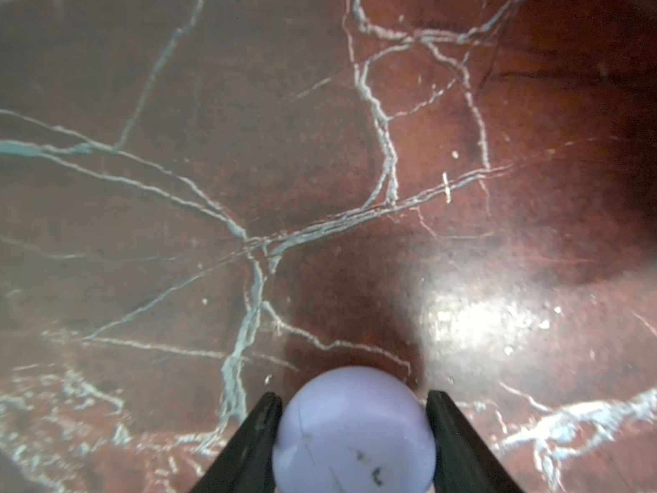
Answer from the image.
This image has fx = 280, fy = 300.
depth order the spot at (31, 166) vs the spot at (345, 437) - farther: The spot at (31, 166).
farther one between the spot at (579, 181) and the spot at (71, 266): The spot at (71, 266).
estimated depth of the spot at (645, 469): 10 centimetres.
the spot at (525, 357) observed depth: 10 centimetres.
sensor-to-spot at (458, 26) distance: 8 centimetres.
